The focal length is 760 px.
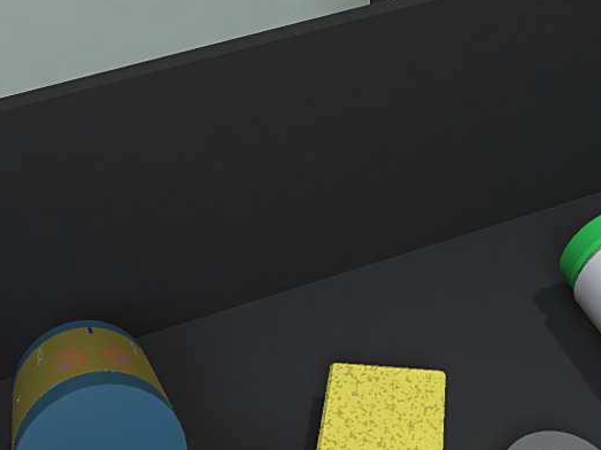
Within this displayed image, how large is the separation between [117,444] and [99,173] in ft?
0.438

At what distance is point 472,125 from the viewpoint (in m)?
0.411

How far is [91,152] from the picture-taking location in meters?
0.348

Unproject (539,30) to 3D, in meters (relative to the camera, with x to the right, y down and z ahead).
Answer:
(0.121, -0.098, 0.381)

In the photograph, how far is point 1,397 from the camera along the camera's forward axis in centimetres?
42.1

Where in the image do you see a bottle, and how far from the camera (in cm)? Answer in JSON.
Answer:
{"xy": [92, 425], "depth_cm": 27.4}

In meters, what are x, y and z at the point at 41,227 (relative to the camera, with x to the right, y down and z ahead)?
(-0.124, 0.001, 0.368)

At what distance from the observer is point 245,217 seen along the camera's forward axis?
1.326ft

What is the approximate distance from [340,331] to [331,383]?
0.206ft

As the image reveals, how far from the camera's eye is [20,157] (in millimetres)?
339

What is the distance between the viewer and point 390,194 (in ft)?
1.400

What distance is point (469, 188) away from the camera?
1.457 feet

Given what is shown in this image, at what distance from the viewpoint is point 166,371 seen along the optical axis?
42.2 cm
